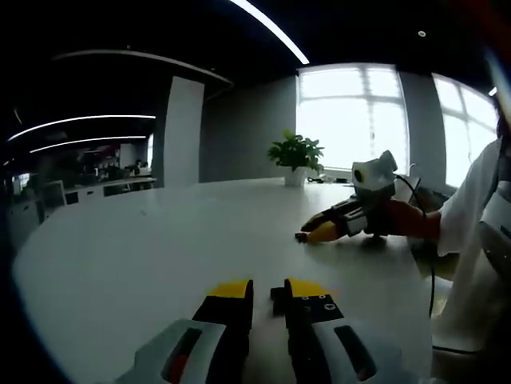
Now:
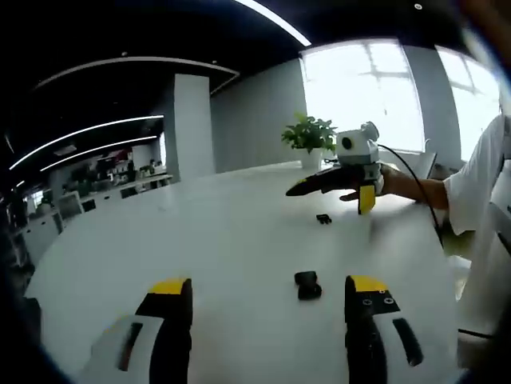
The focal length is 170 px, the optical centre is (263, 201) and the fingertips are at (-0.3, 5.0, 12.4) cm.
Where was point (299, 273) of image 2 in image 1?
[275, 288]
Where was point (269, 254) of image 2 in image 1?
[247, 268]
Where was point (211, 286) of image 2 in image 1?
[190, 294]
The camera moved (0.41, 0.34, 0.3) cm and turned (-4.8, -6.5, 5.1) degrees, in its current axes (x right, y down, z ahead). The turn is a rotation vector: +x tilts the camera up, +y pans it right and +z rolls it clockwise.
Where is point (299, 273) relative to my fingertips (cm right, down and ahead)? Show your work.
In image 1: (275, 288)
Lens distortion: small
Without the rotation = (275, 288) rotated by (4.8, 6.5, -5.1) degrees = (301, 270)
Shift in y = 270 - 273 = -3 px, too small to triangulate
Estimated depth ≈ 13.8 cm
Right of the camera ≈ 3.2 cm
Down from the camera ≈ 6.3 cm
Offset = (right, down, depth) - fingertips = (3.2, 6.3, 13.8) - (-0.3, 5.0, 12.4) = (3.5, 1.3, 1.4) cm
Would the fingertips close on that exact spot? maybe
